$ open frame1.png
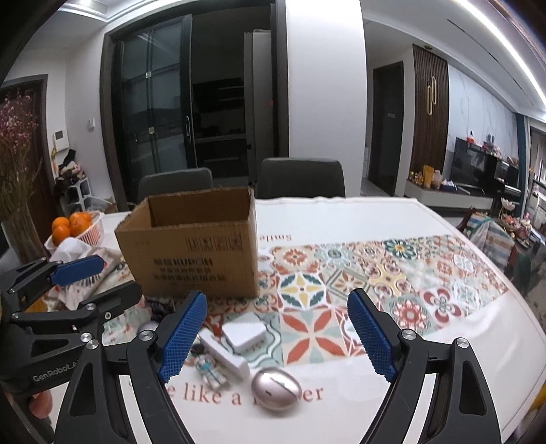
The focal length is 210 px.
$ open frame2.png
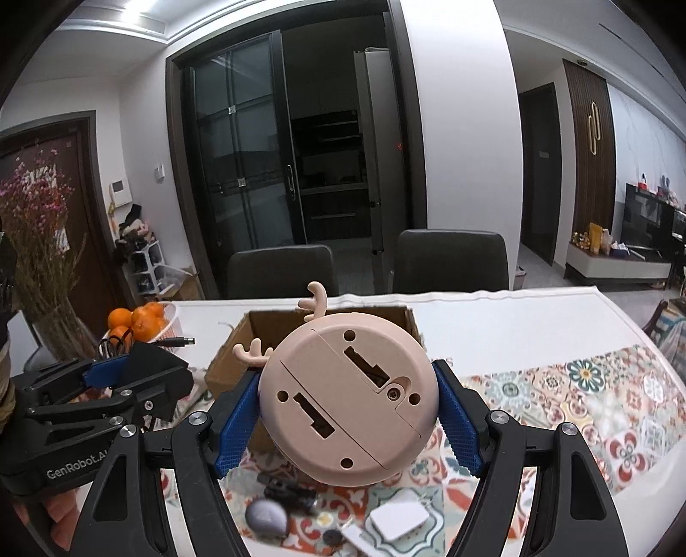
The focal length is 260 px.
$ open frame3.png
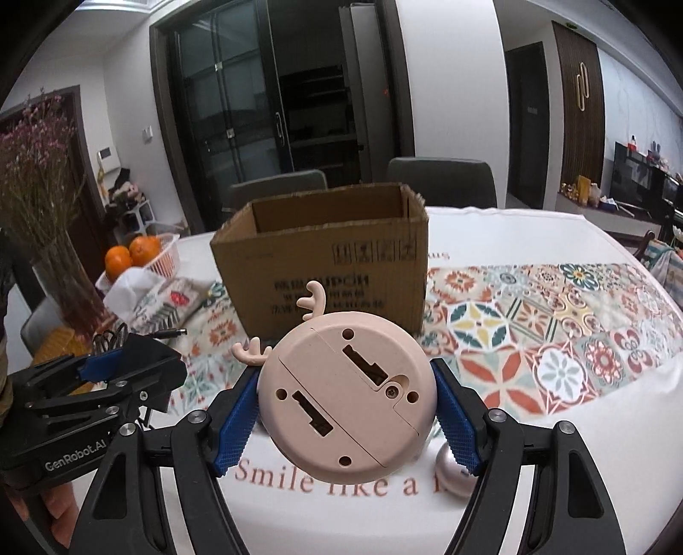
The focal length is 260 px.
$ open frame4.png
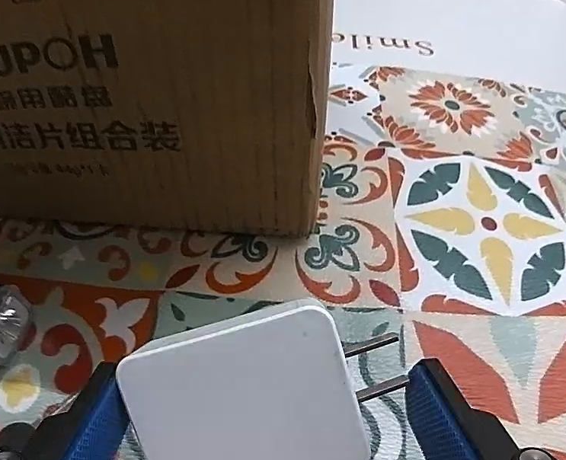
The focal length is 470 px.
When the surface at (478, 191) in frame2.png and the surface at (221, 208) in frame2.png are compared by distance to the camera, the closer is the surface at (478, 191) in frame2.png.
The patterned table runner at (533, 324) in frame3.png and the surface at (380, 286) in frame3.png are 9.1 inches apart.
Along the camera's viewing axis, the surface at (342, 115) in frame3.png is 105.1 inches out.
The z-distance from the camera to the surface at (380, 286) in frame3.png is 10.3 inches.
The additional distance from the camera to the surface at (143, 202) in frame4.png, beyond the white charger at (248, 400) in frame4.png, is 3.1 inches.
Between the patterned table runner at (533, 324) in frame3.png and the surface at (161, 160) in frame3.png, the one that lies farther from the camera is the surface at (161, 160) in frame3.png.
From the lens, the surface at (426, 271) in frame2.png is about 31.4 inches away.
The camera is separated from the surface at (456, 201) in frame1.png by 79.3 inches.
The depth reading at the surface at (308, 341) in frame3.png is 3.7 inches.
